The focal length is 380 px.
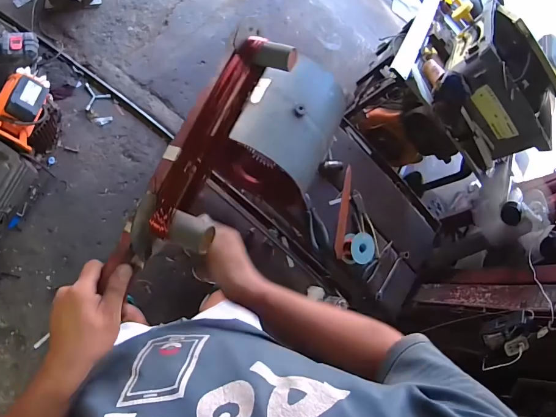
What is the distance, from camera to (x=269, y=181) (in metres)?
1.15

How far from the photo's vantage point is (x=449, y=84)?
1.13 metres

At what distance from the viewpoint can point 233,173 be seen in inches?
41.93

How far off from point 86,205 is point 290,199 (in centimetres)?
75.0

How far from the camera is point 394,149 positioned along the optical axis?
151.7cm

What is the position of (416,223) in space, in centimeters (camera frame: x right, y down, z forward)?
(55.8, 6.3, 142.2)

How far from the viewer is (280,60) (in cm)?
48.3

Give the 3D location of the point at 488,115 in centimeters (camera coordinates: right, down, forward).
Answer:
(78.0, -29.9, 116.2)

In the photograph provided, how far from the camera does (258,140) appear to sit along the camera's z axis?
0.88 metres

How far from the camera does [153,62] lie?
1434mm

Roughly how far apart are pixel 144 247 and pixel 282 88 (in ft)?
1.98

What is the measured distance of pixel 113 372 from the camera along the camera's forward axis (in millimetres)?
377

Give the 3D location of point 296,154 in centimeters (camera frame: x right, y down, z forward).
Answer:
(4.9, -13.1, 92.2)

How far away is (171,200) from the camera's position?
0.44 m
